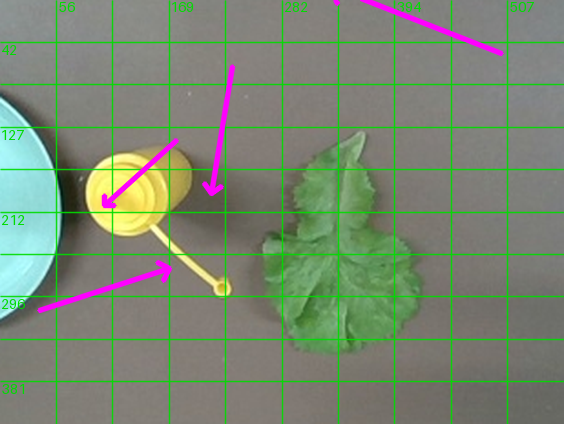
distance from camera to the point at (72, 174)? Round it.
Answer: 54 cm
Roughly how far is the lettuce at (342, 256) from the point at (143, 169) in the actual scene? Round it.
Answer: 20 cm
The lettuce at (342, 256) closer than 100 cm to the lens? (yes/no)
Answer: yes
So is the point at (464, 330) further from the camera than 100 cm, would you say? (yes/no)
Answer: no
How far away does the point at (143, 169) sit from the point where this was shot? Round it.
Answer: 40 cm
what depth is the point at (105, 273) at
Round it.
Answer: 55 cm
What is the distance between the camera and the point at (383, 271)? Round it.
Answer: 55 cm
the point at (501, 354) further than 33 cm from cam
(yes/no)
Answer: yes
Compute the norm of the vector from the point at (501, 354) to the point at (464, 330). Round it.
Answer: 4 cm
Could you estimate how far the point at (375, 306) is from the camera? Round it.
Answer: 55 cm
